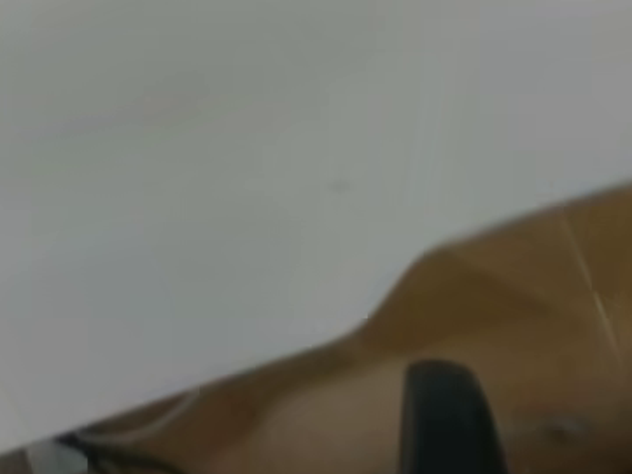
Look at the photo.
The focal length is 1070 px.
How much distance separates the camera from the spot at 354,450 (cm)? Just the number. 119.7
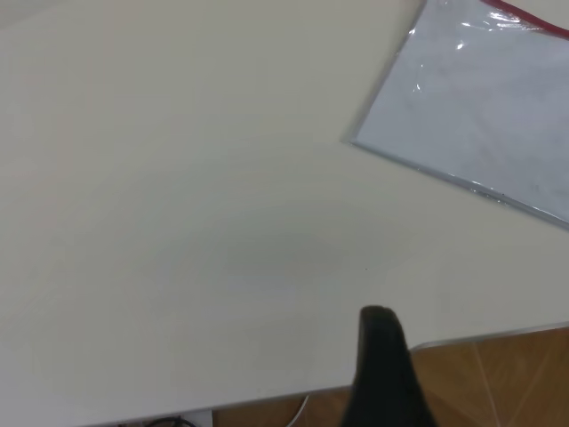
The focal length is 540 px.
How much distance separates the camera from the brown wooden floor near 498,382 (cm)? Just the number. 125.2
